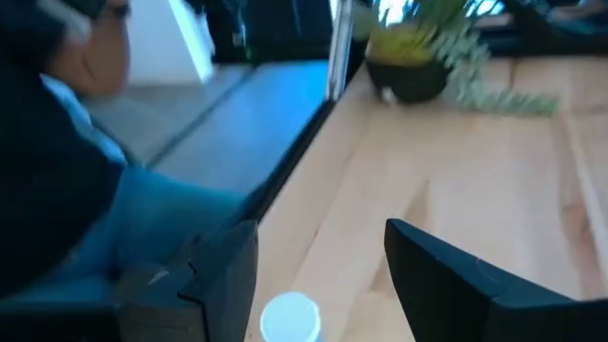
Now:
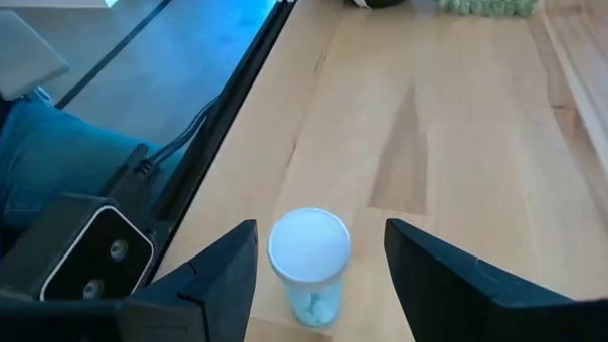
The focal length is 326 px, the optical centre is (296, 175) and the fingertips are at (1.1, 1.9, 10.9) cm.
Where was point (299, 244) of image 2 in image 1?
[286, 322]
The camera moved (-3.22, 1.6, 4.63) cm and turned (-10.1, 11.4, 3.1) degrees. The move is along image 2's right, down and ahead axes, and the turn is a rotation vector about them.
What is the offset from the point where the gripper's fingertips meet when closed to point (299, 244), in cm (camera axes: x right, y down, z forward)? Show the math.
Match in image 1: (286, 322)
Lens distortion: small
Without the rotation = (286, 322) rotated by (10.1, -11.4, -3.1) degrees = (229, 262)
Shift in x = 229 - 299 = -70 px
Pixels from centre = 229 - 296 = -67 px
Depth = (focal length * move right - pixels from centre * move ahead) / shift = (326 * (-3.22) - (-67) * 4.63) / (-70) = (-1049.72 - (-310.21)) / (-70) = -739.51 / (-70) = 10.6 cm
Right of the camera = (x - centre x) * depth / focal length = (299 - 296) * 10.6 / 326 = 0.1 cm
Down from the camera = (y - centre y) * depth / focal length = (244 - 175) * 10.6 / 326 = 2.2 cm
Offset = (right, down, depth) - fingertips = (0.1, 2.2, 10.6) - (1.1, 1.9, 10.9) = (-1.0, 0.3, -0.3) cm
If I closed now, would that point be between the fingertips? yes
